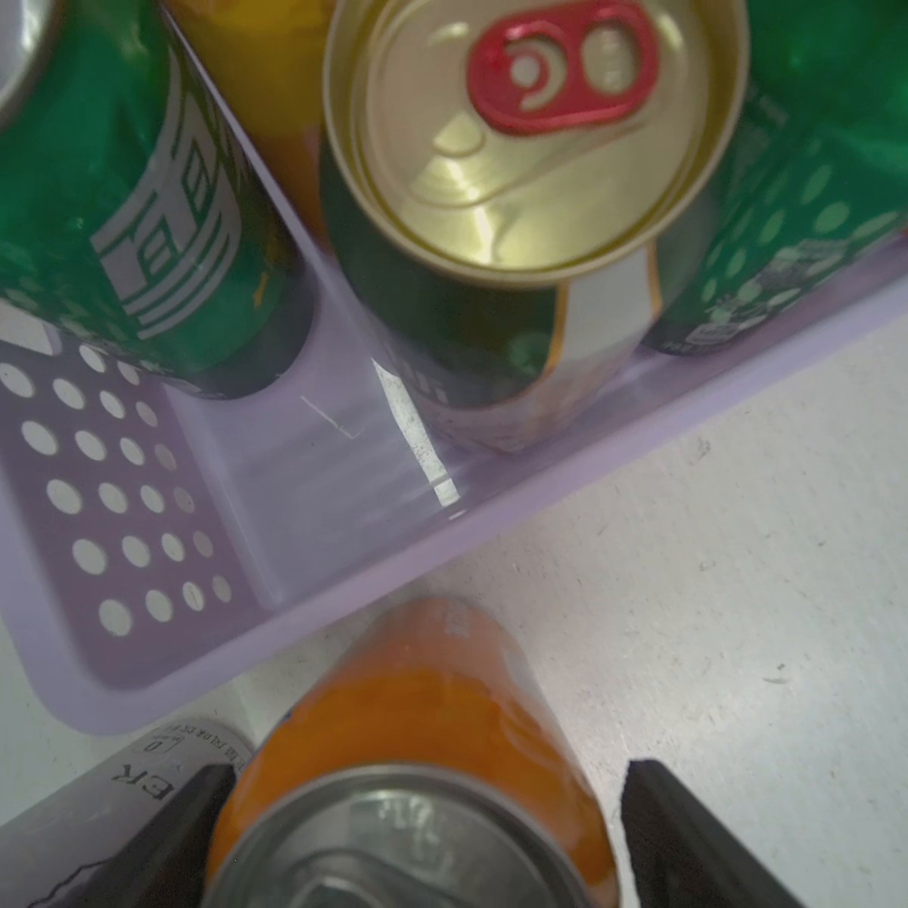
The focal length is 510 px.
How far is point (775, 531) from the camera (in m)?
0.171
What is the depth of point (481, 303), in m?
0.075
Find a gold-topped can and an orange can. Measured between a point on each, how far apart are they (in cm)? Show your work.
Gold-topped can: at (532, 130), depth ≈ 6.9 cm
Orange can: at (456, 735), depth ≈ 7.1 cm
Difference in the image plane ≈ 7.8 cm
Depth difference = 7.1 - 6.9 = 0.2 cm
Distance = √(difference in the image plane² + depth difference²) = √(7.8² + 0.2²) = 7.8 cm
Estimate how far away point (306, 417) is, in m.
0.188
